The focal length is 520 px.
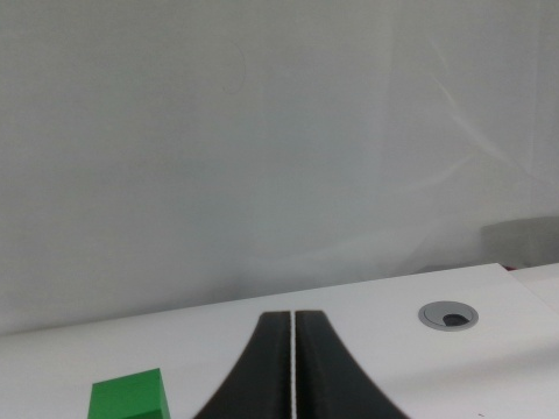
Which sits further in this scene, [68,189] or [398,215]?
[398,215]

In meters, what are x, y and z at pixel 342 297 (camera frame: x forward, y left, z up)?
(0.580, -0.070, -0.097)

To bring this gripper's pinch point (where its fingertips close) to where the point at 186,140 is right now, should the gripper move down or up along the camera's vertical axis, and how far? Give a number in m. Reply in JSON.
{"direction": "up", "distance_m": 0.105}

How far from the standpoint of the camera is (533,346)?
0.46m

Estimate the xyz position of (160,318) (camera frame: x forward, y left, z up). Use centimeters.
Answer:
(57.4, 13.1, -11.9)

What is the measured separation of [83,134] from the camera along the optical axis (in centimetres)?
52.5

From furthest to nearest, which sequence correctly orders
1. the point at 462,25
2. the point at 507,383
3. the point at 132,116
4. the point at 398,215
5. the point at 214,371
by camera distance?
the point at 398,215
the point at 462,25
the point at 132,116
the point at 214,371
the point at 507,383

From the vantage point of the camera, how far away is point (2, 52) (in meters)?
0.49

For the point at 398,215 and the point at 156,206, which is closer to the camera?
the point at 156,206

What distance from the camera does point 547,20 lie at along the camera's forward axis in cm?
60.1

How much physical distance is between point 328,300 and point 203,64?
28.2 cm

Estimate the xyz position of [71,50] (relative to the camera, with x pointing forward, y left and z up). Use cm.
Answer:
(50.1, 19.8, 15.2)

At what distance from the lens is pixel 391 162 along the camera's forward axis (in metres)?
0.61

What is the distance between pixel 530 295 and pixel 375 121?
24.3 centimetres

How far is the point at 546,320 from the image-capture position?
497mm

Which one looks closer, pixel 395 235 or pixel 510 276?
pixel 510 276

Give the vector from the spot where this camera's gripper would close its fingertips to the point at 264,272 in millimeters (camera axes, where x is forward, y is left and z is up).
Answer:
(494, 22, -41)

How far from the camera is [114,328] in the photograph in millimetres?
563

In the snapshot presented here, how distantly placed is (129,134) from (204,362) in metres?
0.24

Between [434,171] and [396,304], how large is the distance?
0.567 feet

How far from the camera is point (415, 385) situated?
422 millimetres

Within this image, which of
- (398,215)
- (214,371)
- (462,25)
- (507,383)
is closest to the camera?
(507,383)

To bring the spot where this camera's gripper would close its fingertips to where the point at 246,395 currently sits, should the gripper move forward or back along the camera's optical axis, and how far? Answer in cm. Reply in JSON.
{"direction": "back", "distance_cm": 3.8}

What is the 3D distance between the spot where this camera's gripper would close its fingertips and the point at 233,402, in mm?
44

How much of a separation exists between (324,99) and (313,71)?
32mm

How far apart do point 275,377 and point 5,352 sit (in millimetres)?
555

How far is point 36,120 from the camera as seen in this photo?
0.51 metres
